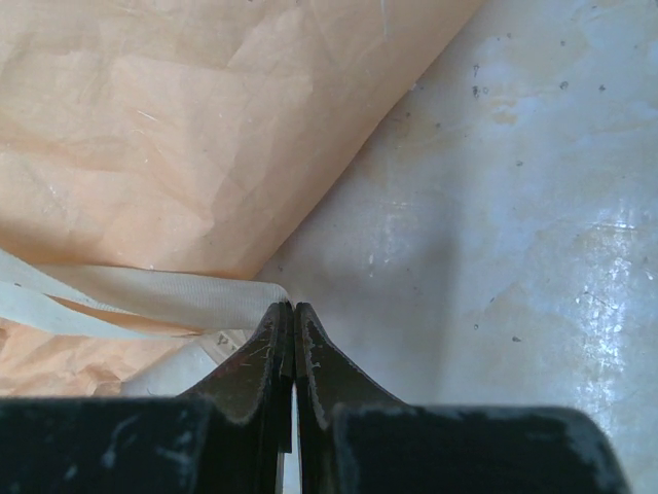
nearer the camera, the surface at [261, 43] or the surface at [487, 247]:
The surface at [261, 43].
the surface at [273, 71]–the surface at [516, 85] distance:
0.08m.
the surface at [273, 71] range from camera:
0.11m.
